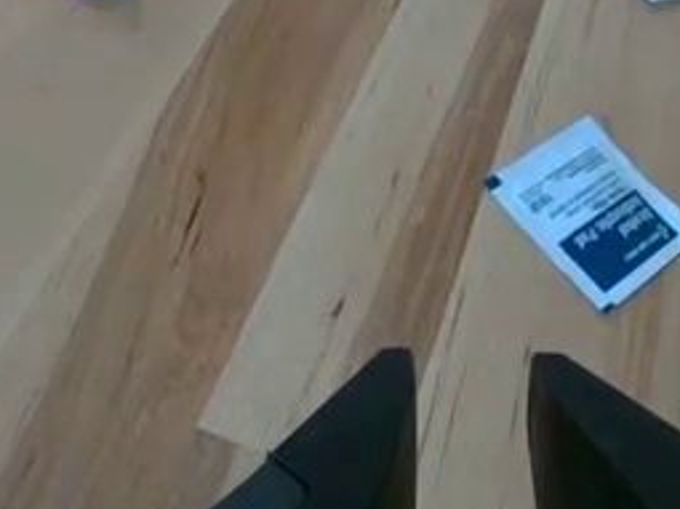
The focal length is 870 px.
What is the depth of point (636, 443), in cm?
7.9
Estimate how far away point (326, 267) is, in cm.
21.6
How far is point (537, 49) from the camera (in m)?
0.280
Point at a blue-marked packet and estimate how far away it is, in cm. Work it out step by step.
Pixel: (606, 227)
Endpoints: (532, 149), (654, 275)
Span in pixels = √((654 - 532)² + (275 - 149)²) = 175 px
Physical span ≈ 5.1 cm
Distance from the camera = focal length · physical span / span in pixels = 870 · 5.1 / 175 = 25.4 cm
